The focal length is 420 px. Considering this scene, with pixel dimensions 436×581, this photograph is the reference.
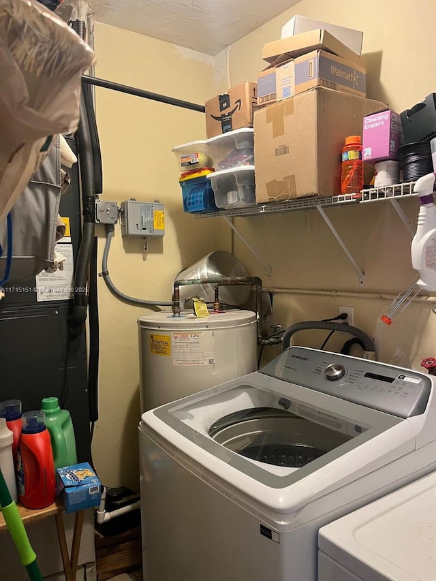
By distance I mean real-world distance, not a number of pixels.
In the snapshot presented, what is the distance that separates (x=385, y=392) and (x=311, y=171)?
2.44 ft

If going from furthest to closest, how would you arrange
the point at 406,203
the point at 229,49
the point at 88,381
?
the point at 229,49 > the point at 88,381 > the point at 406,203

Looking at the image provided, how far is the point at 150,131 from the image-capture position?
87.5 inches

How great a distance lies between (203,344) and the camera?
1672mm

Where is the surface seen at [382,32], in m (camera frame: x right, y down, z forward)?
(0.63, -0.99, 1.60)

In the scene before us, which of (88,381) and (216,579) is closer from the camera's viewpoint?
(216,579)

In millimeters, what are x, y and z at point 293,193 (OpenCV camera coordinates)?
(267, -339, 1456)

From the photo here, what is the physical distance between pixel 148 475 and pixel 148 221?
1.24m

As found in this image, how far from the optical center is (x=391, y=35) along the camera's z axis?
1565 mm

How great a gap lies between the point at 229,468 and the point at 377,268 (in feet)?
3.32

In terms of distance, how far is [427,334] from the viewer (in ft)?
4.88

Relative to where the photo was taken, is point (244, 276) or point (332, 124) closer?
point (332, 124)

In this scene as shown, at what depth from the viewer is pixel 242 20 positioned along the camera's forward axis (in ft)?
6.88

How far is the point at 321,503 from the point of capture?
935 mm

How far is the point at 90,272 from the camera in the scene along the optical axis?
2.01 metres

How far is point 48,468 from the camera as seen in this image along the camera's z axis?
4.57 ft

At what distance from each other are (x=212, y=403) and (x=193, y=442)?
1.11 ft

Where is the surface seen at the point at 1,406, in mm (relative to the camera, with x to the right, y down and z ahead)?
(-766, 410, 1470)

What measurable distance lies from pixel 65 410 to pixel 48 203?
1.09 meters

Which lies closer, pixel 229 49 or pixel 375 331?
pixel 375 331

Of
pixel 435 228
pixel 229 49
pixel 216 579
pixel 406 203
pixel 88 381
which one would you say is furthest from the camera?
pixel 229 49

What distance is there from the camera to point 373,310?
167cm

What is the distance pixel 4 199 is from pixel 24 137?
9 cm
